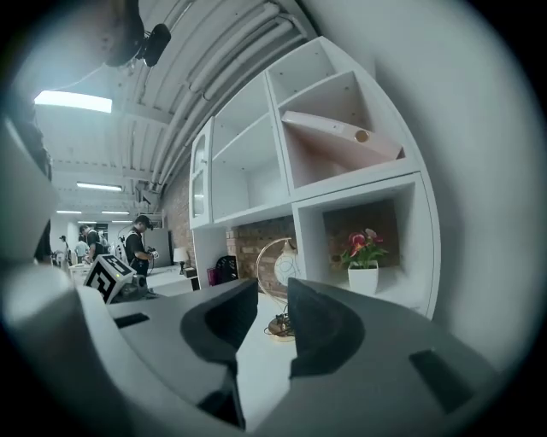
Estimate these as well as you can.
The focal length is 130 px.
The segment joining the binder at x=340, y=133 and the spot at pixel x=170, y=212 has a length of 3.016 m.
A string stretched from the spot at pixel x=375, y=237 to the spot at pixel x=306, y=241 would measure 0.167 m.
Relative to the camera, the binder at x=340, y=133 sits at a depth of 0.242 m.
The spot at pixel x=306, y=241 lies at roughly 0.315 m from the camera.
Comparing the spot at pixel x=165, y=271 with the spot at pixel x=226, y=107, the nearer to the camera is the spot at pixel x=226, y=107.
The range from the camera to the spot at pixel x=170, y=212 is 2.231 m.
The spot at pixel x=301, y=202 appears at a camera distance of 0.304 m.
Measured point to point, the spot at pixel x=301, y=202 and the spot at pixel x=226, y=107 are 0.710 m apart.
